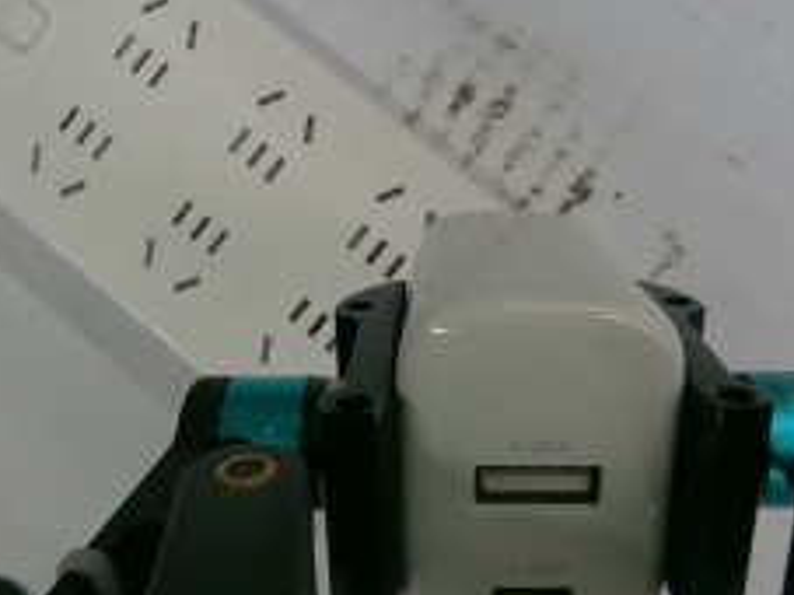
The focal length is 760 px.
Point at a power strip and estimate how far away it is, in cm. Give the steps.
Pixel: (92, 75)
Edges: (76, 264), (270, 25)
Size in pixels = sqrt((270 - 76)^2 + (264 - 25)^2) = 308 px
Actual size ≈ 8.5 cm
Distance from the camera = focal length * actual size / size in pixels = 760 * 8.5 / 308 = 21.0 cm
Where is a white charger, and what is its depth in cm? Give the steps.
Pixel: (540, 358)
Edges: (403, 462), (669, 462)
Size in pixels = 669 - 403 = 266 px
Actual size ≈ 2.8 cm
Distance from the camera = focal length * actual size / size in pixels = 760 * 2.8 / 266 = 8.0 cm
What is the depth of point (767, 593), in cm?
22.4
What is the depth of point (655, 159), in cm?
22.8
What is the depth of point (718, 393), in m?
0.077
